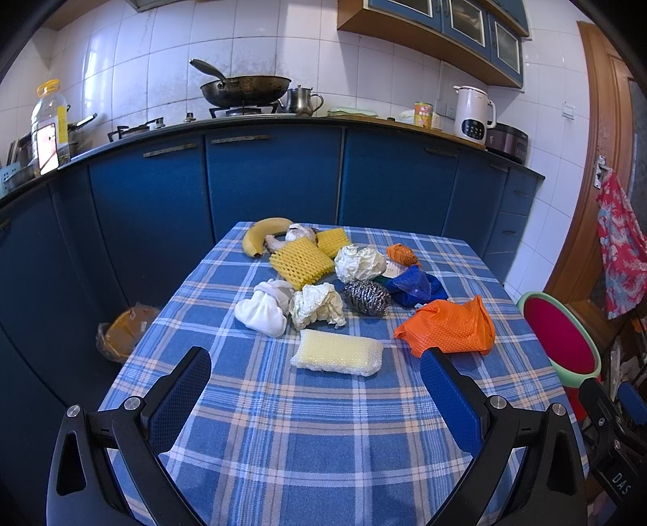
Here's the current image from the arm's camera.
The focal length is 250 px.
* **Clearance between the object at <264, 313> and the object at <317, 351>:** 20 millimetres
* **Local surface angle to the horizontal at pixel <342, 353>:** 2°
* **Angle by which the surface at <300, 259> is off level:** 17°
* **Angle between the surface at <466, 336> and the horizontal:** 29°
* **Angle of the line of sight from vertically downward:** 59°
